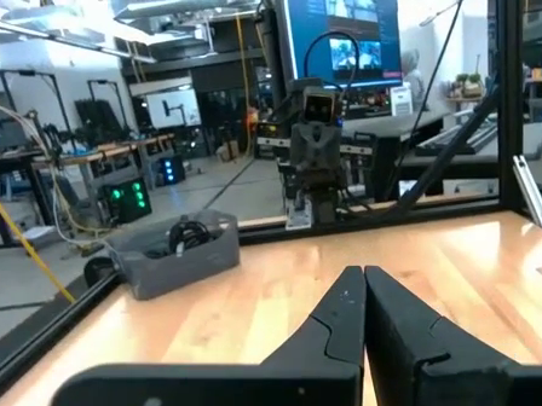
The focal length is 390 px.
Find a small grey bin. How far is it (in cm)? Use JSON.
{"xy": [160, 276], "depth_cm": 58.8}
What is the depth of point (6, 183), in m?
4.168
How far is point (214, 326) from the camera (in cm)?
49.0
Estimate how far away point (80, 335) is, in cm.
51.1
